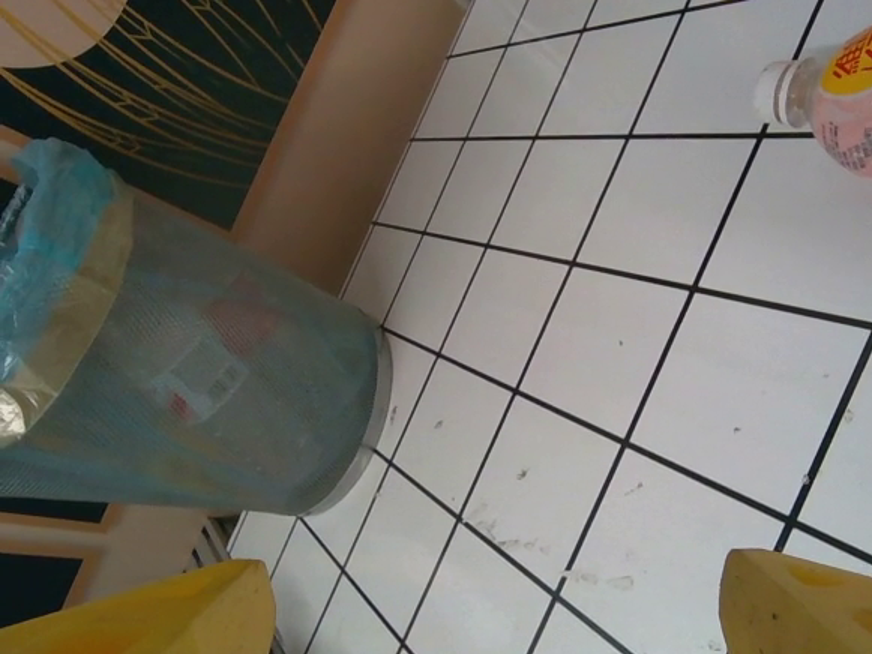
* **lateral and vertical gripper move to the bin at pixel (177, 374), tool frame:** Left 20.7 centimeters / down 11.0 centimeters.
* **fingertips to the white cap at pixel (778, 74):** 30.9 centimeters.
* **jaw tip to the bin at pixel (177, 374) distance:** 36.8 centimeters.
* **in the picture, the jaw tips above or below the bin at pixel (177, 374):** Below.
